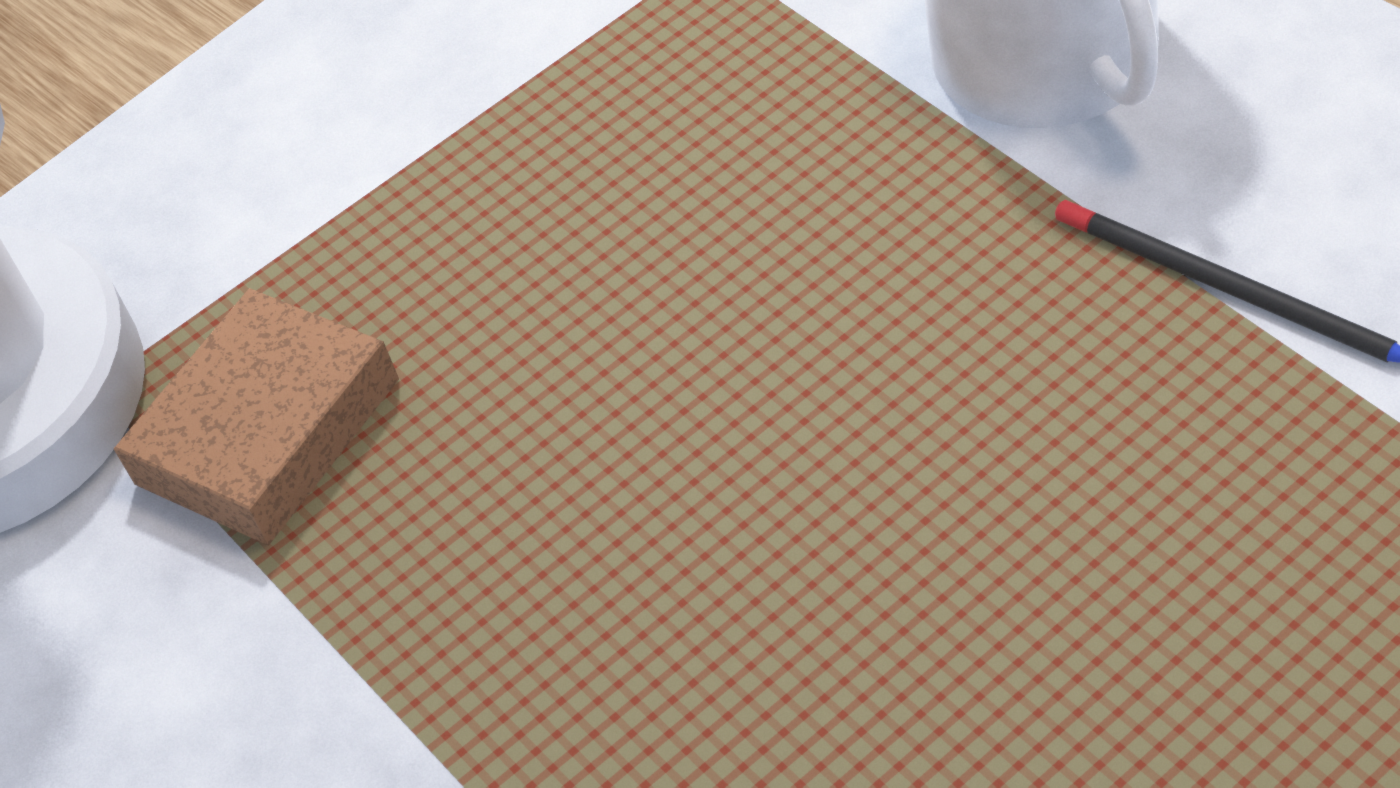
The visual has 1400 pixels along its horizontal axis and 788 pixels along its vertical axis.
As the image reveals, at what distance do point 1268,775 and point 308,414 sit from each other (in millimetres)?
361

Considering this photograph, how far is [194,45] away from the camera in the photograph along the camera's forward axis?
207.5cm

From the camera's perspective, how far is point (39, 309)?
90.6 centimetres

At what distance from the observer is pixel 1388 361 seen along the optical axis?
84.1cm

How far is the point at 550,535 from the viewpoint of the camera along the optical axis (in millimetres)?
853

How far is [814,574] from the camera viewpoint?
0.825 m

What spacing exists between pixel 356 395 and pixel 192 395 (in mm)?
61

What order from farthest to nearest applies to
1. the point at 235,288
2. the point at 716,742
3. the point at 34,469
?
the point at 235,288 > the point at 34,469 > the point at 716,742

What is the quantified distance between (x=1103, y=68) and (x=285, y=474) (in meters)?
0.342

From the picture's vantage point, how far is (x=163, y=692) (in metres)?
0.838

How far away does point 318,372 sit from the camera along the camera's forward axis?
0.884m

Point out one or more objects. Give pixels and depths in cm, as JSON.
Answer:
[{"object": "pen", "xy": [1230, 282], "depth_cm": 86.5}]

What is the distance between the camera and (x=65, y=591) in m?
0.872

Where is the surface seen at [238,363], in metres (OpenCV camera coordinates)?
(-0.172, -0.011, 0.893)

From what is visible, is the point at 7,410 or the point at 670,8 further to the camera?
the point at 670,8

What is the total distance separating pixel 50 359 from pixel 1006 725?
0.382 m

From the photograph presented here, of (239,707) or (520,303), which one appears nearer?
(239,707)

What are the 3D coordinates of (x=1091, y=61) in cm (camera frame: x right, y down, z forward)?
(14.9, -12.7, 91.1)
